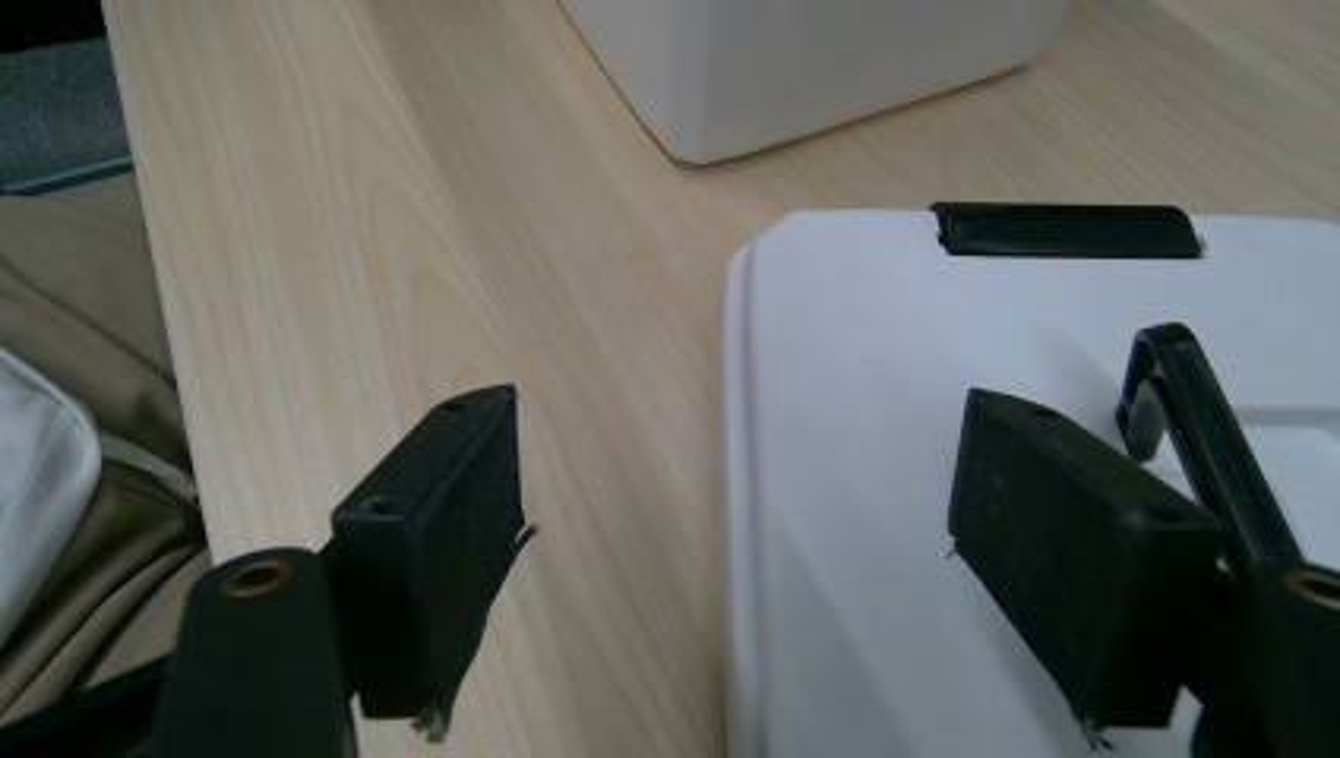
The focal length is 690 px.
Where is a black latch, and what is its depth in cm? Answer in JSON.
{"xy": [1063, 232], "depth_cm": 18.0}
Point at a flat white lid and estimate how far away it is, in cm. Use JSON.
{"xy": [952, 361], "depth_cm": 16.1}
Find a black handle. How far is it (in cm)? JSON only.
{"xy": [1202, 427], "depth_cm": 11.1}
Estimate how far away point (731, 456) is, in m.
0.160
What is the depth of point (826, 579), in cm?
13.6
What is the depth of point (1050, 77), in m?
0.261
